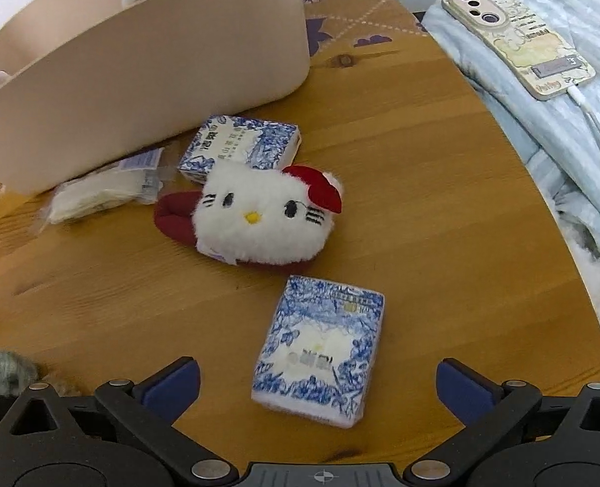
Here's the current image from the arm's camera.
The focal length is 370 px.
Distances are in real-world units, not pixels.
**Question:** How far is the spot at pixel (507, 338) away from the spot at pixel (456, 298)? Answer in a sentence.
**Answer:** As the crow flies, the spot at pixel (507, 338) to the spot at pixel (456, 298) is 0.035 m.

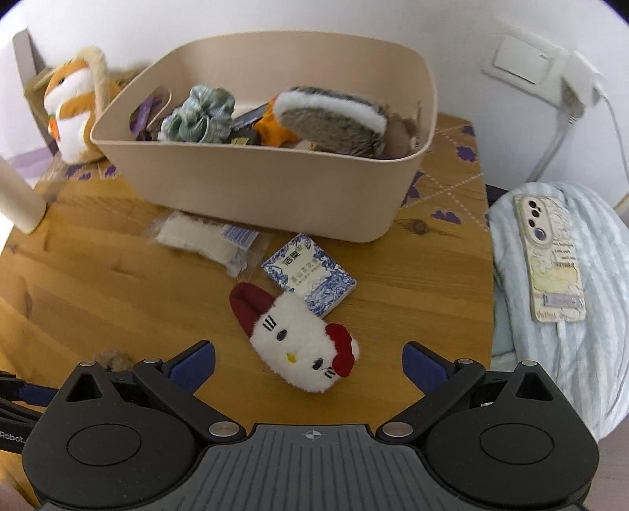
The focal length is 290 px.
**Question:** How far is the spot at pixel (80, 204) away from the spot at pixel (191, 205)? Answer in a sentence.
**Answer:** As the crow flies, the spot at pixel (80, 204) to the spot at pixel (191, 205) is 0.220 m.

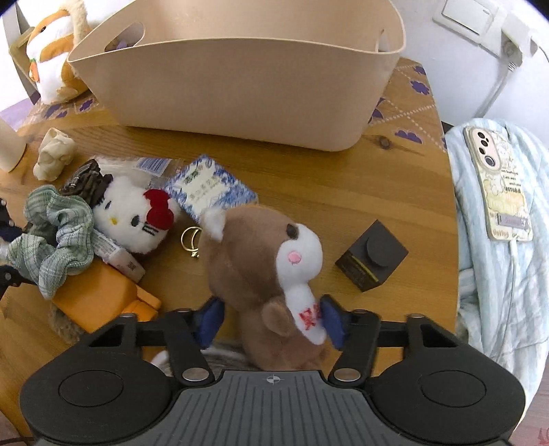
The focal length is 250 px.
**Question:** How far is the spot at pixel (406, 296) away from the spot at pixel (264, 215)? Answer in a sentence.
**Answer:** As the crow flies, the spot at pixel (406, 296) to the spot at pixel (264, 215) is 0.140 m.

